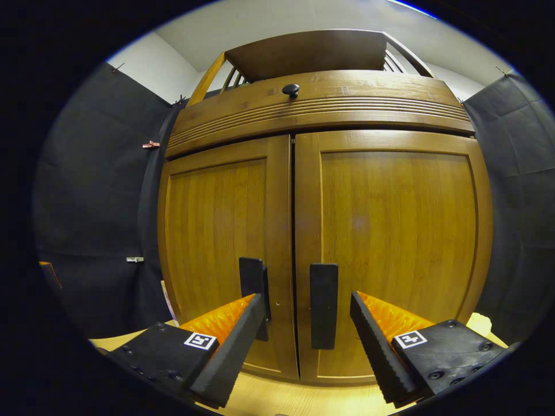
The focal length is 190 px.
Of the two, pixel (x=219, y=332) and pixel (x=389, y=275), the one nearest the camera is pixel (x=219, y=332).
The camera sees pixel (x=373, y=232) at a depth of 186 mm.
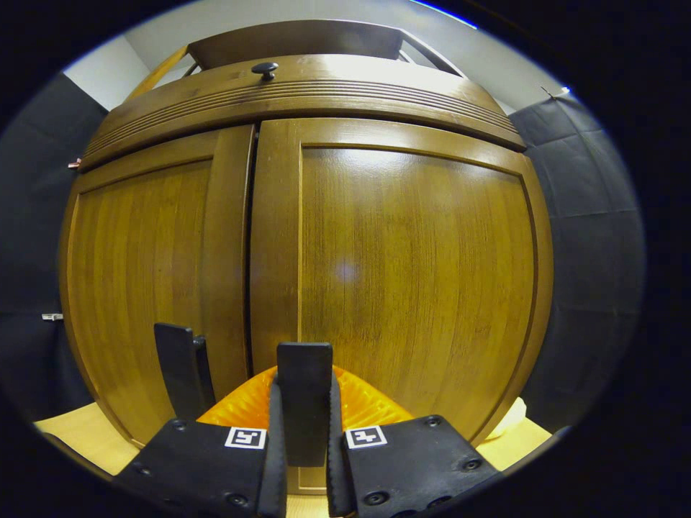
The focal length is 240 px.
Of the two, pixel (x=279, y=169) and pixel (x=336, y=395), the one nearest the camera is pixel (x=336, y=395).
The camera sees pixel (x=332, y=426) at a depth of 69 mm.
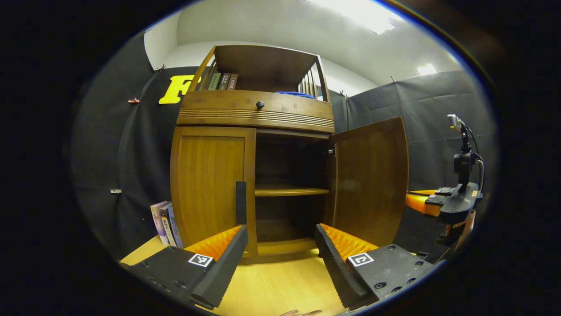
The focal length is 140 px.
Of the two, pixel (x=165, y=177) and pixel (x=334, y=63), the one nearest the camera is pixel (x=165, y=177).
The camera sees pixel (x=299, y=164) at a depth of 896 mm.
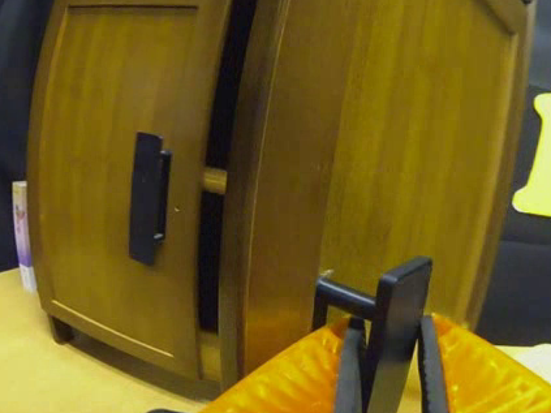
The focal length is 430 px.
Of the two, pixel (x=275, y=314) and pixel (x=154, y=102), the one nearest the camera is pixel (x=275, y=314).
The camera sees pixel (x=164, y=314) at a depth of 469 mm.
